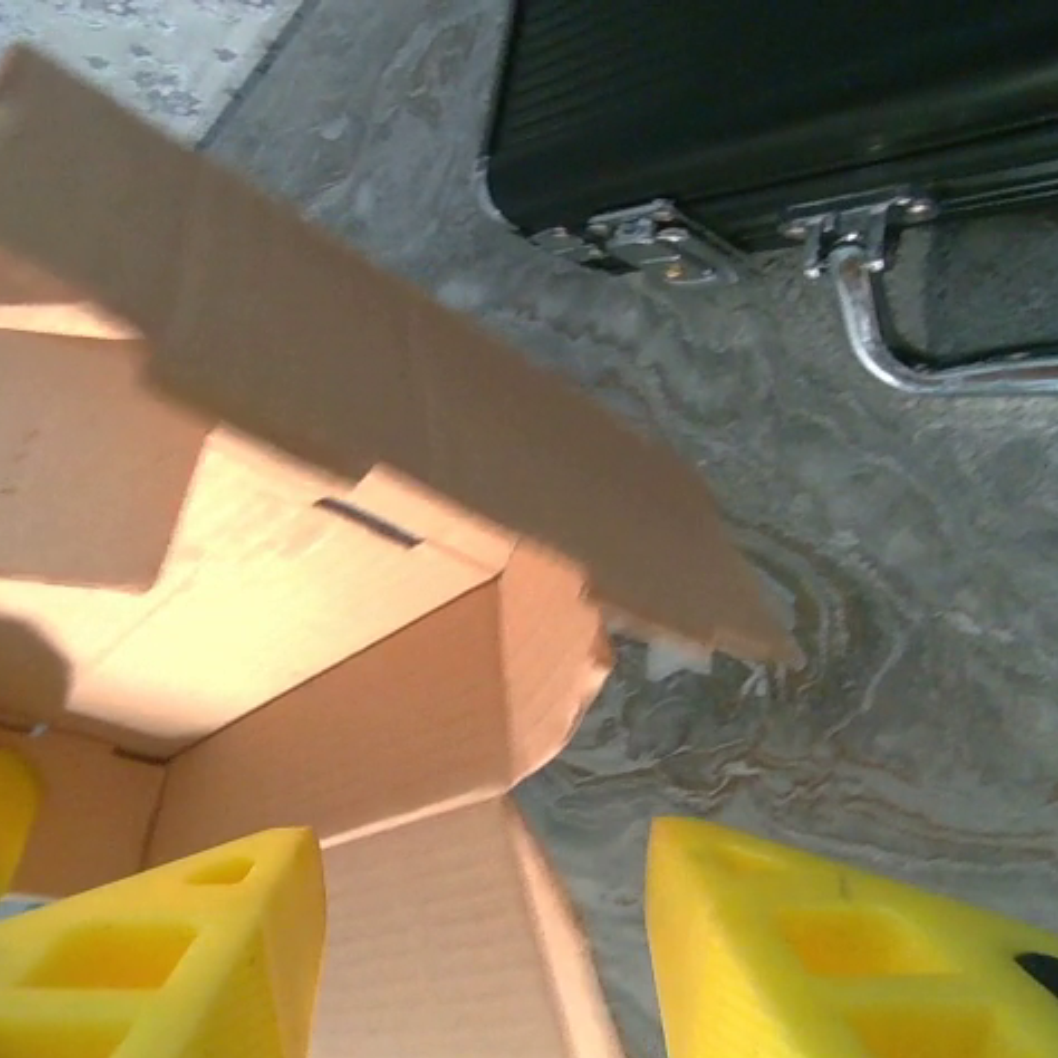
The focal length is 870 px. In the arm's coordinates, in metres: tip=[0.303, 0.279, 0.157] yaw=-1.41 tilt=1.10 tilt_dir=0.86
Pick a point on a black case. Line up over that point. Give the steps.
Black case: at (744, 123)
Going straight down, the gripper lands at: (1023, 831)
Offset right in the picture ~ 0.000 m
Offset up in the picture ~ 0.139 m
Picture right, in the arm's axes = (cos(yaw), sin(yaw)) = (cos(-1.41), sin(-1.41)) = (0.160, -0.987)
Picture up, in the arm's axes = (-sin(yaw), cos(yaw)) = (0.987, 0.160)
Move = offset right * picture right + offset up * picture up = 0.000 * (0.160, -0.987) + 0.139 * (0.987, 0.160) = (0.137, 0.022) m
Goal = tip + move = (0.303, 0.279) + (0.137, 0.022) = (0.440, 0.301) m
Distance to move = sqrt(0.137**2 + 0.022**2) = 0.139 m
Already lined up (within 0.02 m)? 0.139 >= 0.02, so no
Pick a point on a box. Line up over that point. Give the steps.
Box: at (168, 507)
Going straight down, the gripper lands at: (1023, 831)
Offset right in the picture ~ -0.010 m
Offset up in the picture ~ 0.037 m
Picture right, in the arm's axes = (cos(yaw), sin(yaw)) = (cos(-1.41), sin(-1.41)) = (0.160, -0.987)
Picture up, in the arm's axes = (-sin(yaw), cos(yaw)) = (0.987, 0.160)
Move = offset right * picture right + offset up * picture up = -0.010 * (0.160, -0.987) + 0.037 * (0.987, 0.160) = (0.035, 0.016) m
Goal = tip + move = (0.303, 0.279) + (0.035, 0.016) = (0.338, 0.295) m
Distance to move = sqrt(0.035**2 + 0.016**2) = 0.038 m
Already lined up (within 0.02 m)? 0.038 >= 0.02, so no
